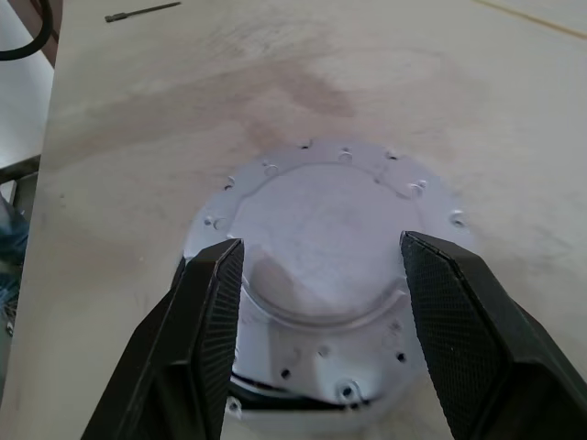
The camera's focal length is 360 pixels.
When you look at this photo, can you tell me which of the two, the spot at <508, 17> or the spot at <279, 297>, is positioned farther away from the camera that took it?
spot at <508, 17>

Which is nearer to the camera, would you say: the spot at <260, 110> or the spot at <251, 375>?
spot at <251, 375>

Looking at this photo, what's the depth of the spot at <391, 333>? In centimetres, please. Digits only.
9.6

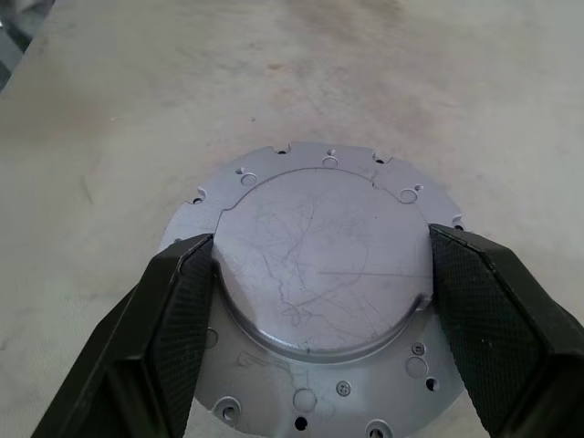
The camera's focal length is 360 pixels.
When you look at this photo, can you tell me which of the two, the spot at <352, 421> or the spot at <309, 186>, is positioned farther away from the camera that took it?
spot at <309, 186>

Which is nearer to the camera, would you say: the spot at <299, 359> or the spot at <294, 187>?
spot at <299, 359>

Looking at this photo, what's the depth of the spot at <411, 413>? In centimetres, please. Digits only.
7.9

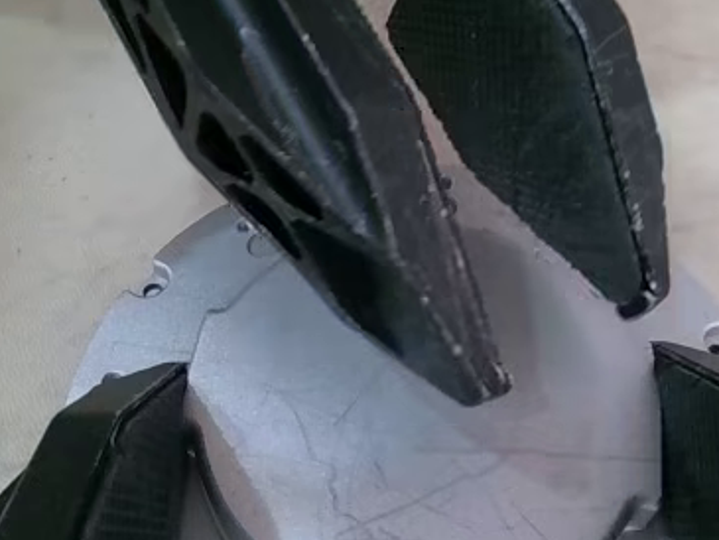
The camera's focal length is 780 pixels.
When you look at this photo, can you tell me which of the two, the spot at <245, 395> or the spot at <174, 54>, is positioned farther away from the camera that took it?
spot at <245, 395>

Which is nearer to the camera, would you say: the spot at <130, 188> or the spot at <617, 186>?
spot at <617, 186>

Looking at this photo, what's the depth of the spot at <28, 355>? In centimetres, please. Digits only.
13.6

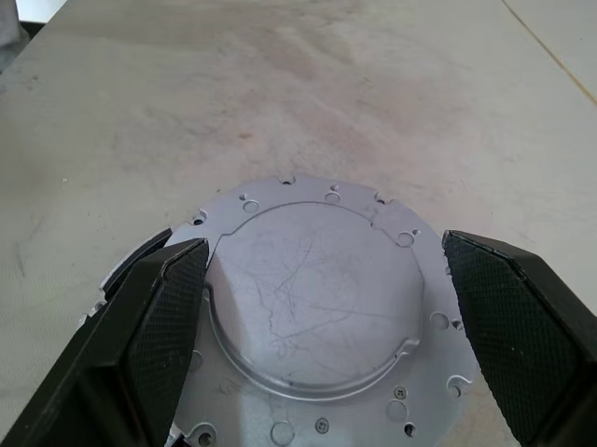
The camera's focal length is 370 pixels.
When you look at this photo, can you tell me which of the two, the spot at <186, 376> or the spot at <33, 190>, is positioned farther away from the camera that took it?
spot at <33, 190>

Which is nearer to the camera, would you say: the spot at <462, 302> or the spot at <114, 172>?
spot at <462, 302>

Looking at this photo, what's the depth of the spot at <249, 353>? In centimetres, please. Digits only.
8.5

